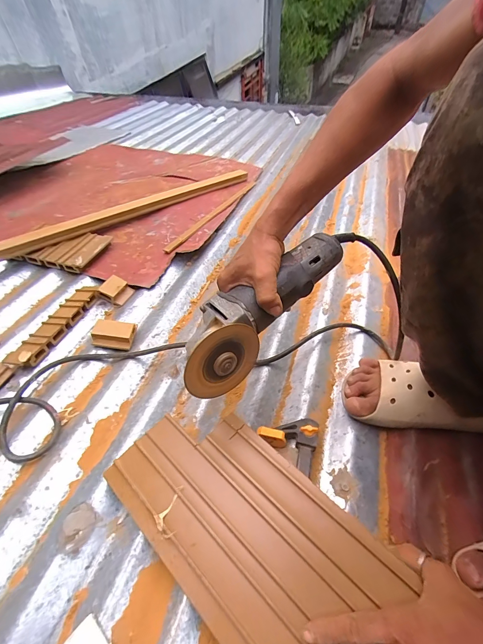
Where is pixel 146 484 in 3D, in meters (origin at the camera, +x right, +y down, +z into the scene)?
(-0.114, 0.195, 0.366)

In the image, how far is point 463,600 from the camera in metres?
0.25

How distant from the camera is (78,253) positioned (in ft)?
2.37

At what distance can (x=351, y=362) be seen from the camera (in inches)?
21.57

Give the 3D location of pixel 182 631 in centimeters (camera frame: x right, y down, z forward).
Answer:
(-5.9, 31.3, 30.5)

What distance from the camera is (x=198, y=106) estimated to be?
170.4 centimetres

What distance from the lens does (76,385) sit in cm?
50.9

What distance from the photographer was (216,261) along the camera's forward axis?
760mm

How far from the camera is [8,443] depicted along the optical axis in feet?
1.42

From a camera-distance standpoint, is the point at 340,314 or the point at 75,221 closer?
the point at 340,314

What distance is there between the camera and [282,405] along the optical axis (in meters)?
0.49

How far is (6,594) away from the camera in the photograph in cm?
33.1

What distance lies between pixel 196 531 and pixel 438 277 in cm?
36.0

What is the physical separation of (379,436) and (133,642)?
1.273 feet

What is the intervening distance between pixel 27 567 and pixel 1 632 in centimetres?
5.3

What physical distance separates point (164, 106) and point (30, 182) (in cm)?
110.3

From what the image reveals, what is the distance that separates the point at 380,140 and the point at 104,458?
0.55m

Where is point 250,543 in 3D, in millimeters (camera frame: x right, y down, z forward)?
(10, 238, 325)

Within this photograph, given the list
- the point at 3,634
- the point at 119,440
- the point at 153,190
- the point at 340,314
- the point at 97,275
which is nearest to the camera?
the point at 3,634

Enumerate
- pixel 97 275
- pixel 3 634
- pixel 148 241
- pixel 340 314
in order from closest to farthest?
pixel 3 634 → pixel 340 314 → pixel 97 275 → pixel 148 241

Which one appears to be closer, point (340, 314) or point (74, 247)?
point (340, 314)

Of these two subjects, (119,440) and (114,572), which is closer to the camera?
(114,572)

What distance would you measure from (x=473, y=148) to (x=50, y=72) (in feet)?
9.17
